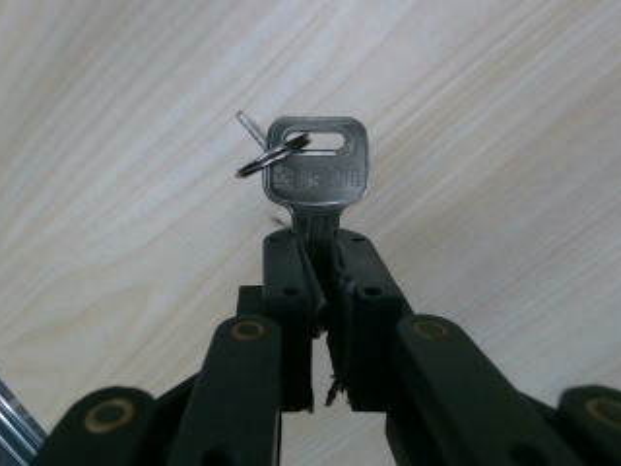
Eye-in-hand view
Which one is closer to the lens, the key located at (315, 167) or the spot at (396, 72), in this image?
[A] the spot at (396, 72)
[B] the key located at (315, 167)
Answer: B
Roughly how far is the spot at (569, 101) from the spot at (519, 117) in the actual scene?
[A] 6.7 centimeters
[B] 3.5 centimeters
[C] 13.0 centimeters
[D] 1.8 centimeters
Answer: D
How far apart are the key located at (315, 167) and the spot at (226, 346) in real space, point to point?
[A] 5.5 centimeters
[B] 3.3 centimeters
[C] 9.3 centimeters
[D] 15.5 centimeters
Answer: A
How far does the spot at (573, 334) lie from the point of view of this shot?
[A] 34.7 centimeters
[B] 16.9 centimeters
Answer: B
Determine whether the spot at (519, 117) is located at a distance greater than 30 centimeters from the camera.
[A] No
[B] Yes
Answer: A
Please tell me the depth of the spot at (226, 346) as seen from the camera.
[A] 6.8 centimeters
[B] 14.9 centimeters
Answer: A
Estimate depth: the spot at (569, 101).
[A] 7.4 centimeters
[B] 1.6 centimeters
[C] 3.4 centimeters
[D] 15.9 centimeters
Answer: D
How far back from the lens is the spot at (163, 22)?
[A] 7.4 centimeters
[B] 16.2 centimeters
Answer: B
